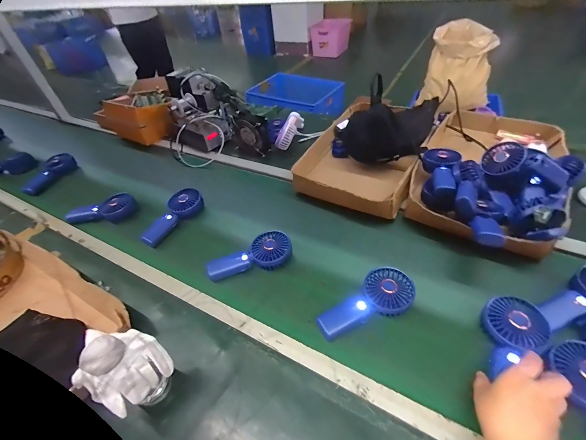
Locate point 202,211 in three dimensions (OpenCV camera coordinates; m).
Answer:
(-0.234, -0.022, 0.720)

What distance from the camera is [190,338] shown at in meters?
0.489

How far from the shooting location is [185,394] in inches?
17.41

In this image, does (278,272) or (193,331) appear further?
(278,272)

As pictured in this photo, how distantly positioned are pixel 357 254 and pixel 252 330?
306 mm

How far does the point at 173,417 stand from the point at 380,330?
1.224 ft

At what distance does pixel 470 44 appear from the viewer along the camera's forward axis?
152.1 cm

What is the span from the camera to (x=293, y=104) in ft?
6.276

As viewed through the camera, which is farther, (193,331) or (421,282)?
(421,282)

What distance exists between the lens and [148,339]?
0.396m

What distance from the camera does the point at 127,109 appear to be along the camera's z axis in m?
0.912

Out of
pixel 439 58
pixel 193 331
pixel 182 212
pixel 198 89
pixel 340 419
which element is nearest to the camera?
pixel 340 419

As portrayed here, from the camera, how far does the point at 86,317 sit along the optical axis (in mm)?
535

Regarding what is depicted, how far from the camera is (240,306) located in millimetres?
601

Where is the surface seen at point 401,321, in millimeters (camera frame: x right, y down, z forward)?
(203, 190, 524)

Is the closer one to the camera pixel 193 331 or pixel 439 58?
pixel 193 331

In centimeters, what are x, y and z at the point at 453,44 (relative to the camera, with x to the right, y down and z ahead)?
(89.8, -98.2, 156.7)

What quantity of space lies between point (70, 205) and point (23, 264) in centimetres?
32.9

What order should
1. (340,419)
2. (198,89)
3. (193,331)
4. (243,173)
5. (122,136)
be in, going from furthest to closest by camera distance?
(198,89) → (122,136) → (243,173) → (193,331) → (340,419)

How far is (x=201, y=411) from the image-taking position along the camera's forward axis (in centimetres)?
42.1

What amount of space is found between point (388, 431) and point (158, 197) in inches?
35.06

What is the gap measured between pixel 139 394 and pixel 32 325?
0.856ft

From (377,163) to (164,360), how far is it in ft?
2.309
